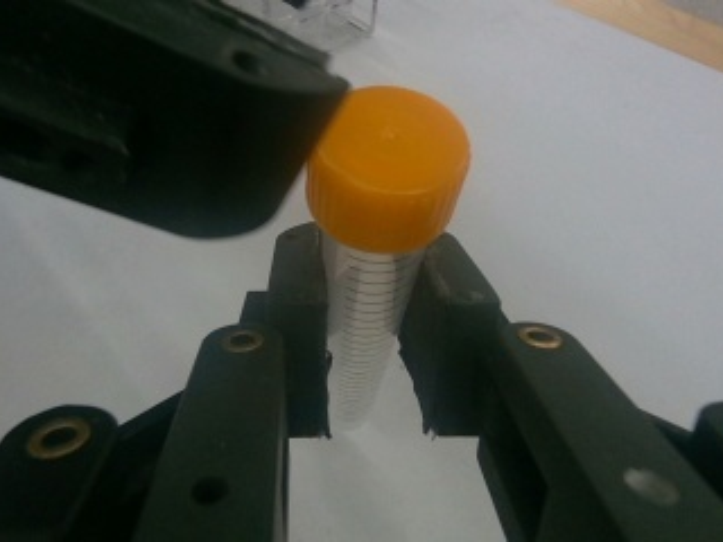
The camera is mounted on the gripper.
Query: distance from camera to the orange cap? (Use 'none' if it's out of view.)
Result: 5.4 cm.
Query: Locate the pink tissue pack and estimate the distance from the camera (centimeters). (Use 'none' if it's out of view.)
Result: none
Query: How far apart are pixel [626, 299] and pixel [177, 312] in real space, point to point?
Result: 18.7 cm.
